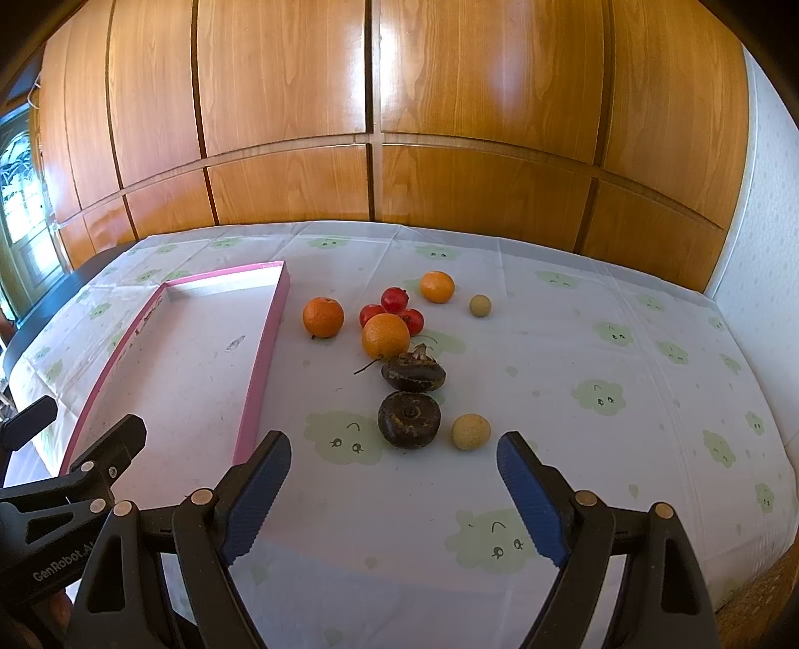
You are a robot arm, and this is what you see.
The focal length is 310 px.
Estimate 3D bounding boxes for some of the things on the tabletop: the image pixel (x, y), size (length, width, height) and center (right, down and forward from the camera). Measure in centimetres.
- dark brown water chestnut: [406, 420], [4.1, 3.8, 2.5], [0.7, 6.9, 20.2] cm
- dark brown water chestnut: [416, 371], [4.1, 3.3, 2.9], [1.0, 4.2, 23.1] cm

